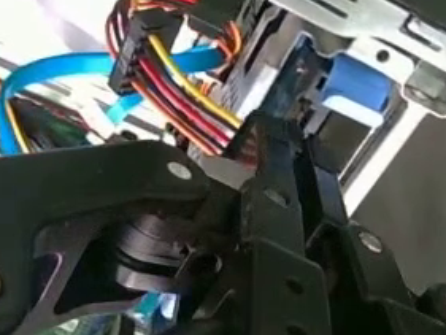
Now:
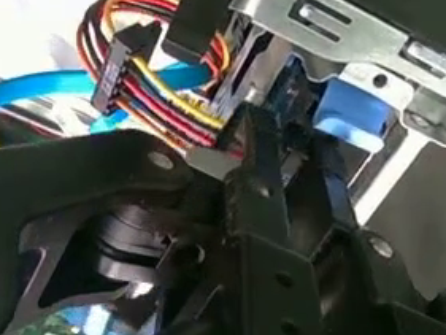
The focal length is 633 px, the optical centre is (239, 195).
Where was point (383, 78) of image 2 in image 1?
[385, 54]
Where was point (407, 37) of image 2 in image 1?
[407, 14]
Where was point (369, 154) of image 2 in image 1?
[370, 129]
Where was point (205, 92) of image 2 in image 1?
[218, 75]
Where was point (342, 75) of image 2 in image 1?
[348, 50]
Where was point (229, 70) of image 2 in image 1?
[241, 54]
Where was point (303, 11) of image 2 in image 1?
out of view
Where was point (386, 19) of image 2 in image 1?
out of view
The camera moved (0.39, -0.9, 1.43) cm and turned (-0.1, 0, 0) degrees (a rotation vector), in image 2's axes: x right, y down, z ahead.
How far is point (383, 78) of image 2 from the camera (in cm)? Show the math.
Match in image 1: (385, 54)
Lens distortion: small
Corrected for the turn = (385, 54) rotated by (0.1, 0, 0) degrees = (385, 53)
Disparity in y = 53 − 78 = -25 px
Pixels from centre = 53 − 195 = -142 px
Depth = (focal length × move down − pixels from centre × move ahead) ÷ disparity = (633 × (-0.9) − (-142) × 1.43) ÷ (-25) = (-569.7 − (-203.06)) ÷ (-25) = -366.64 ÷ (-25) = 14.7 cm
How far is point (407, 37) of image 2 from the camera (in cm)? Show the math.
Match in image 1: (407, 14)
Lens distortion: small
Corrected for the turn = (407, 14) rotated by (0.1, 0, 0) degrees = (407, 13)
Disparity in y = 13 − 37 = -24 px
Pixels from centre = 13 − 195 = -182 px
Depth = (focal length × move down − pixels from centre × move ahead) ÷ disparity = (633 × (-0.9) − (-182) × 1.43) ÷ (-24) = (-569.7 − (-260.26)) ÷ (-24) = -309.44 ÷ (-24) = 12.9 cm
